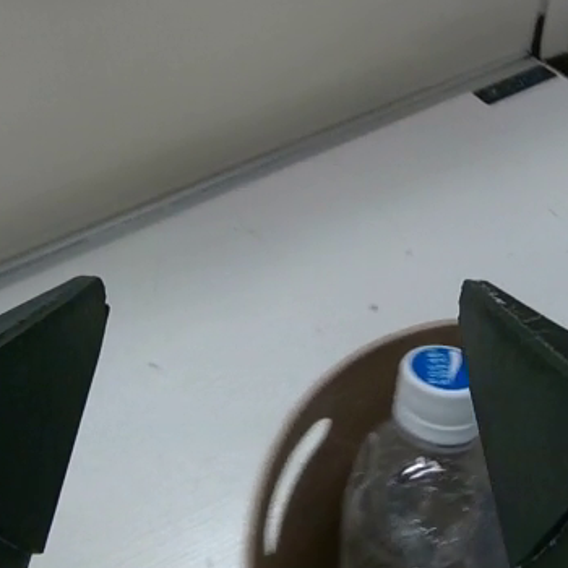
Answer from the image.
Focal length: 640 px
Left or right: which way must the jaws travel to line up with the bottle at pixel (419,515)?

right

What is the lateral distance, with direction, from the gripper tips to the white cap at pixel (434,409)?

Estimate: 5.0 cm to the right.

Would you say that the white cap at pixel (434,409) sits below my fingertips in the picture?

Yes.

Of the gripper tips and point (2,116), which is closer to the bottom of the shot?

The gripper tips are closer to the bottom edge than point (2,116).

